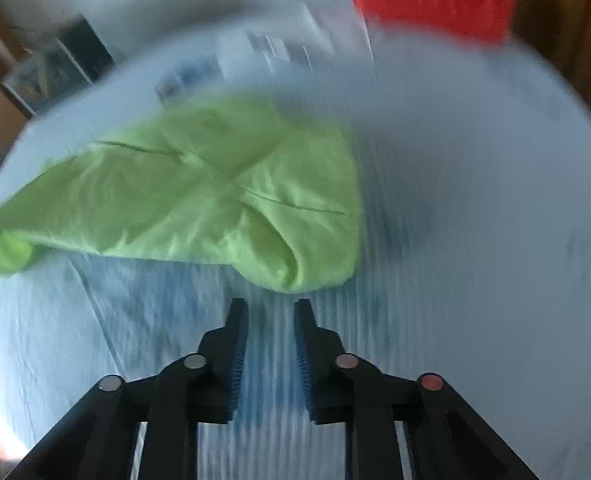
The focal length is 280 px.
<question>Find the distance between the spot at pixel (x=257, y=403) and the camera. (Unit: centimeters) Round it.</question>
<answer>around 22 cm</answer>
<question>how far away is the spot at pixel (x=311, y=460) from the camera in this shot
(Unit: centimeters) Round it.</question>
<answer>around 19 cm</answer>
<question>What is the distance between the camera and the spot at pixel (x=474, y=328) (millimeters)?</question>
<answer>around 217 mm</answer>
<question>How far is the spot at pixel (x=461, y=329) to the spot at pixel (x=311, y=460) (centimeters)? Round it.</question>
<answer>around 18 cm</answer>
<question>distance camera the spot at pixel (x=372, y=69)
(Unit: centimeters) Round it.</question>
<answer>around 37 cm</answer>
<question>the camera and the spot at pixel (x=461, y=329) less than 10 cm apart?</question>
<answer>nope</answer>
